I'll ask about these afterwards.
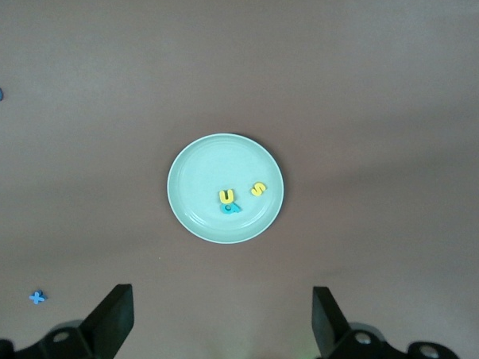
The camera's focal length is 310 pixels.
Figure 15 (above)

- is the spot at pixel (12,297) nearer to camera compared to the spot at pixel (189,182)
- Nope
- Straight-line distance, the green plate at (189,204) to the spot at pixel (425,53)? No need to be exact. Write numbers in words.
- Forty-six centimetres
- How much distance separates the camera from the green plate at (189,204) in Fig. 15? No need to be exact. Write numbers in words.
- Fifty-five centimetres
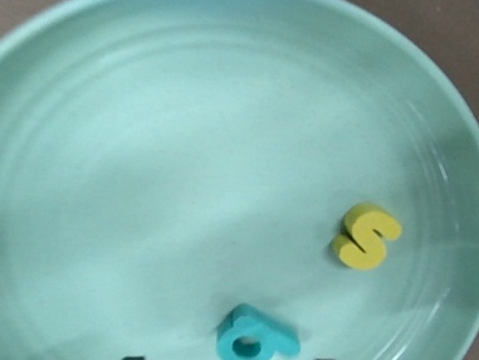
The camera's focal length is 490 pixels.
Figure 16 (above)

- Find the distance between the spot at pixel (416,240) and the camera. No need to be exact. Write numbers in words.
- Eighteen centimetres
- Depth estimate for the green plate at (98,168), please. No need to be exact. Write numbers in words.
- Seventeen centimetres
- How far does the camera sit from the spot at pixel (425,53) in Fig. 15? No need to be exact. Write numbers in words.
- Forty-seven centimetres
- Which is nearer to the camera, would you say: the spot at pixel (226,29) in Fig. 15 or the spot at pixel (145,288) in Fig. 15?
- The spot at pixel (226,29) in Fig. 15
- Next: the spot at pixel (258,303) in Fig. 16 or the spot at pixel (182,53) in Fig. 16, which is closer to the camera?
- The spot at pixel (182,53) in Fig. 16
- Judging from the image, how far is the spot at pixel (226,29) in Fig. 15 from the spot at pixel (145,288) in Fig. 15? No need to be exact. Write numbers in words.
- Fifty centimetres
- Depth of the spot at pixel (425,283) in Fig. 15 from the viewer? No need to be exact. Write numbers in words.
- Fifty-nine centimetres
